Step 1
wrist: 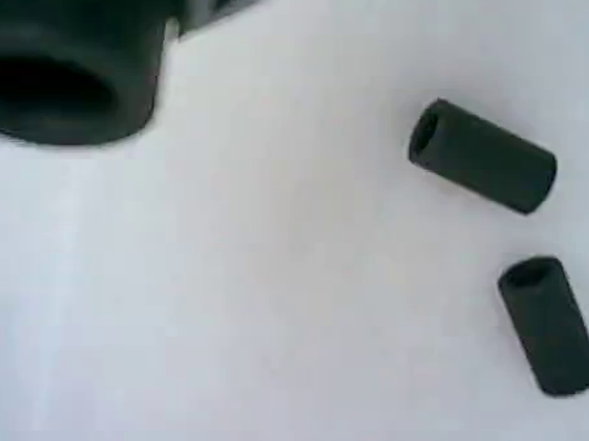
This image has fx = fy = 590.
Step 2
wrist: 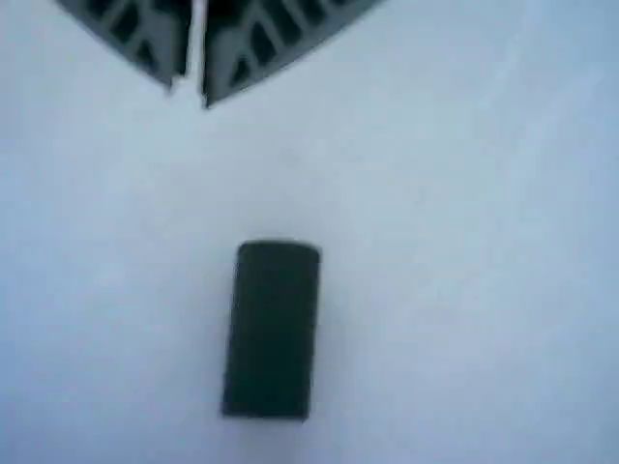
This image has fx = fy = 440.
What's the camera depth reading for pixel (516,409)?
25.5 cm.
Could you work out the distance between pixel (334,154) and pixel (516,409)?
18.1 cm.
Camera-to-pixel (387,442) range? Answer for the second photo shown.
25.7 cm.
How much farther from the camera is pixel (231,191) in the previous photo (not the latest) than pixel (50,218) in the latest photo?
11.0 cm.
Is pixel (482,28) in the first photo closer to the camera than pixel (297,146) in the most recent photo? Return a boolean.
False
